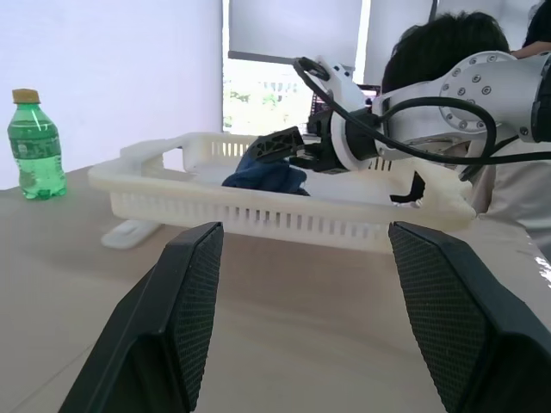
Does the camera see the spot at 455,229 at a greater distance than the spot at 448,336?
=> yes
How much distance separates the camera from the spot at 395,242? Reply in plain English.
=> It's about 99 mm away.
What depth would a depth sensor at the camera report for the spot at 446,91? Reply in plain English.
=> 250 mm or so.
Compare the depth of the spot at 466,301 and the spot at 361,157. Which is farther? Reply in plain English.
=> the spot at 361,157
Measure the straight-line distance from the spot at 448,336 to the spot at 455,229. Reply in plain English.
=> roughly 235 mm
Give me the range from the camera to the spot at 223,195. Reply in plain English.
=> I'd estimate 298 mm.
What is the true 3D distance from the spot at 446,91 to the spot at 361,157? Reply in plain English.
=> It comes to 85 mm.
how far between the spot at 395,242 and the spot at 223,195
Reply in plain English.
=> They're about 215 mm apart.
